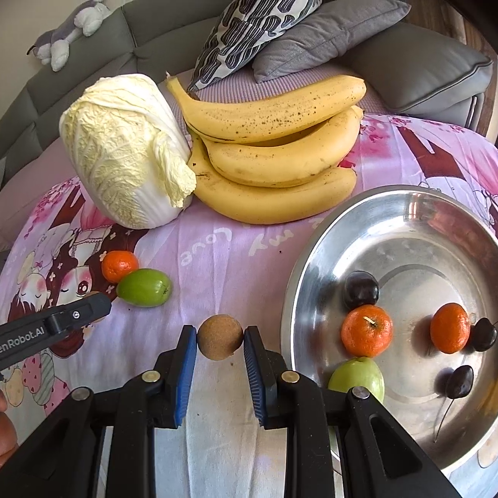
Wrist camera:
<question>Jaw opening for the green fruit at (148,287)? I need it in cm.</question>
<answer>The green fruit at (148,287): about 3.5 cm.</answer>
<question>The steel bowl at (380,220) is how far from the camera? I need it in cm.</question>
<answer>Somewhere near 16.7 cm.</answer>
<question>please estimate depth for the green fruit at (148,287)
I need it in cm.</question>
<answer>It's roughly 20.2 cm from the lens.</answer>
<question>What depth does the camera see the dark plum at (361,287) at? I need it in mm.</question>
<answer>The camera is 144 mm from the dark plum at (361,287).</answer>
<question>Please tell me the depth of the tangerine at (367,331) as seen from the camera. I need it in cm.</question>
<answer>Somewhere near 12.5 cm.</answer>
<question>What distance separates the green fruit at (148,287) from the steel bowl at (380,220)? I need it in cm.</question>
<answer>Around 21.5 cm.</answer>
